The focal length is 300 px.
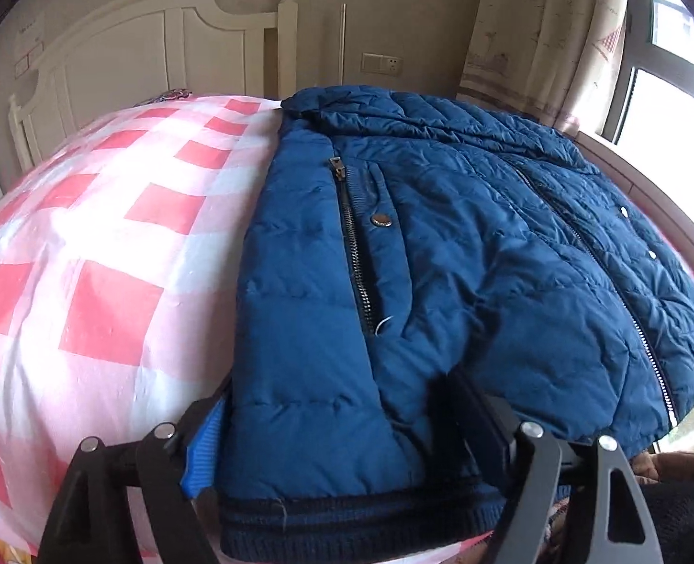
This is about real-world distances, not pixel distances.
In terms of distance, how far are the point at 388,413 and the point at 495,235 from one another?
139mm

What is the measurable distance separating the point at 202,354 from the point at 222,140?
316 millimetres

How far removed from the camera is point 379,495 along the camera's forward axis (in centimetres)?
7.4

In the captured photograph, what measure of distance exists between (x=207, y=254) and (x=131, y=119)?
33.6 cm

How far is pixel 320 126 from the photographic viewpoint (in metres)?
0.300

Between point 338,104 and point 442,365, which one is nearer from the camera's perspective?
point 442,365

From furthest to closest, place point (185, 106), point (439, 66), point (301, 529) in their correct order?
1. point (439, 66)
2. point (185, 106)
3. point (301, 529)

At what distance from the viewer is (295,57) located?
0.901 m

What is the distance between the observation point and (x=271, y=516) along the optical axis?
66 millimetres

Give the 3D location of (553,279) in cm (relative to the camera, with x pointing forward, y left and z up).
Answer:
(14.2, -12.0, 0.3)

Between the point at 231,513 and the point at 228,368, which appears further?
the point at 228,368

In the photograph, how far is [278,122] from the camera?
406 millimetres

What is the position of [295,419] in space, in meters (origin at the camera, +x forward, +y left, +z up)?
(0.090, 0.017, -0.045)

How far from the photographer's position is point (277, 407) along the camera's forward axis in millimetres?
92

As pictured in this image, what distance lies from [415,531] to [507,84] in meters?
1.182

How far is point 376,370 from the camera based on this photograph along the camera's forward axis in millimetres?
111

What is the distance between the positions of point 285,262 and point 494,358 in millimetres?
109

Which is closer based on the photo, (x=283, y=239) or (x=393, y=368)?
(x=393, y=368)

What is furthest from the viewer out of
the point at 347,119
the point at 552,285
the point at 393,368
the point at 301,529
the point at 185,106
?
the point at 185,106

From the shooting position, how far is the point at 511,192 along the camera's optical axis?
0.754 ft

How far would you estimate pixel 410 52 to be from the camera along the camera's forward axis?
0.961 m

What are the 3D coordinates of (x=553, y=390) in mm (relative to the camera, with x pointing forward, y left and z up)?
(95, -86, -44)

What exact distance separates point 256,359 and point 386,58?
4.319ft
